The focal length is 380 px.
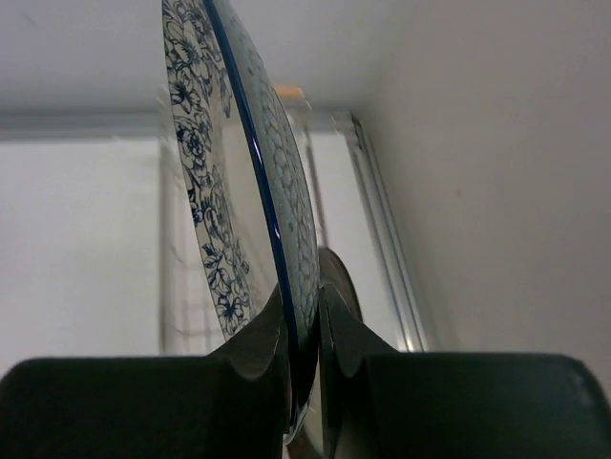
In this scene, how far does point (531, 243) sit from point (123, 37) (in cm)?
55.7

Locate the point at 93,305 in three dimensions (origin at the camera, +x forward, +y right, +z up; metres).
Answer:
(0.470, -0.277, -0.090)

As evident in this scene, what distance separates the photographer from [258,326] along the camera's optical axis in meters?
0.096

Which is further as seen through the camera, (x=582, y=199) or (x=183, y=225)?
(x=183, y=225)

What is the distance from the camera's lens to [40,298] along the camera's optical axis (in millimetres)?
460

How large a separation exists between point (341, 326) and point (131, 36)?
550 mm

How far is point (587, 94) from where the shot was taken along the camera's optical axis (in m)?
0.316

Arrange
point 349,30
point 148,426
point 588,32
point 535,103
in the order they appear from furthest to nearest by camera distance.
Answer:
point 349,30
point 535,103
point 588,32
point 148,426

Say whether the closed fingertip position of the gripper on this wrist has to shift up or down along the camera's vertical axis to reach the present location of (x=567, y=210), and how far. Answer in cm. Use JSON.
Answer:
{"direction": "up", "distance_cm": 4.3}

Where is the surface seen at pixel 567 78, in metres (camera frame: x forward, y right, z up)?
(0.330, 0.227, 0.138)

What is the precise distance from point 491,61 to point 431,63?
11.6 cm

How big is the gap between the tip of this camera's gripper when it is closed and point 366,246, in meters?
0.445

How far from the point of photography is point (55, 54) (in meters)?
0.492

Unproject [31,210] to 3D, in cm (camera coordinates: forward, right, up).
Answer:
(49.8, -37.6, 3.1)

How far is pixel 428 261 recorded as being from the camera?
1.848 feet

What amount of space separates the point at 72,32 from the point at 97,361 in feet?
1.927

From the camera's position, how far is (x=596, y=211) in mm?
319

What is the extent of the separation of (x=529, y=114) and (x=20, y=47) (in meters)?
0.609

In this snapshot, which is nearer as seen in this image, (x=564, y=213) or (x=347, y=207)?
(x=564, y=213)

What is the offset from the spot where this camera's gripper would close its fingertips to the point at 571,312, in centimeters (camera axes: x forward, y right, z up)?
(19.9, 24.6, -5.1)

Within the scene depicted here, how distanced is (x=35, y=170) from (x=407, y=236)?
558 mm

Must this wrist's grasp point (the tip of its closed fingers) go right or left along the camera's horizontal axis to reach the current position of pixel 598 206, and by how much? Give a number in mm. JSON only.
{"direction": "right", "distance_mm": 247}

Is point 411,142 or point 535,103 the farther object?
point 411,142

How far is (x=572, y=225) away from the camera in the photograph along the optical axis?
13.36 inches

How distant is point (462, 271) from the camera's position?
0.489 metres

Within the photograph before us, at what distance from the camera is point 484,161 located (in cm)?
43.4

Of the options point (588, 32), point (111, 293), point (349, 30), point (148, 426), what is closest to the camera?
point (148, 426)
